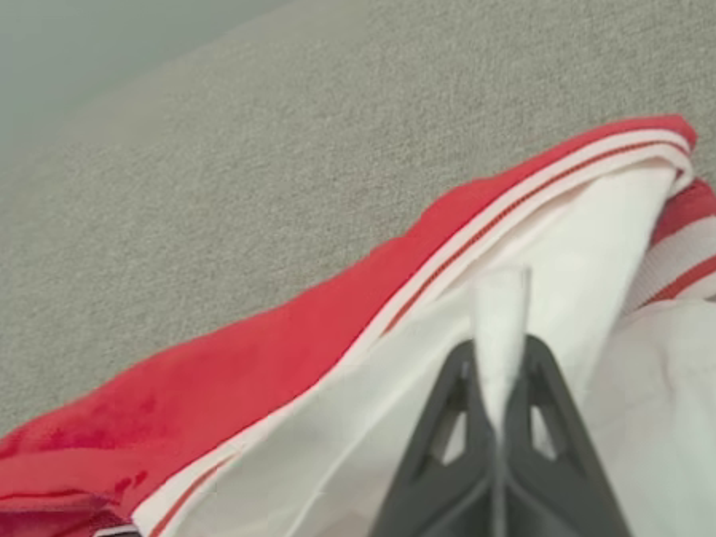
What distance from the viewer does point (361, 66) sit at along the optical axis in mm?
314

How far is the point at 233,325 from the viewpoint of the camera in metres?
0.245

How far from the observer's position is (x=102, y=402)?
0.826 feet

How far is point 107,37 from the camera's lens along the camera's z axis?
0.780 meters

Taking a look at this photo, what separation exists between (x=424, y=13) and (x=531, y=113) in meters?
0.096

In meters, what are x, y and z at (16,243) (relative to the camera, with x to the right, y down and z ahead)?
(-0.160, -0.011, 0.399)

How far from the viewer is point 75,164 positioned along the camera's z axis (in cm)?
41.9

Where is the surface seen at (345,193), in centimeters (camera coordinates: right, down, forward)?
(-0.3, -2.5, 26.7)

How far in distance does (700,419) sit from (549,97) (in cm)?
12.4

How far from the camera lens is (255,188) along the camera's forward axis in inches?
11.91

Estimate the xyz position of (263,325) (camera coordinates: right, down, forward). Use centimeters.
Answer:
(-2.7, 1.7, 23.8)

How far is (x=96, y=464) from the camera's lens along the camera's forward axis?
0.237 meters

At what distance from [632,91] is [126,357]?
0.188m

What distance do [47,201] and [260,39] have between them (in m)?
0.133

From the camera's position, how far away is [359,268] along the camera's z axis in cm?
22.8

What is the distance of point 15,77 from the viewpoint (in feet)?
2.752

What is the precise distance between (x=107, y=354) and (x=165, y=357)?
0.177 feet
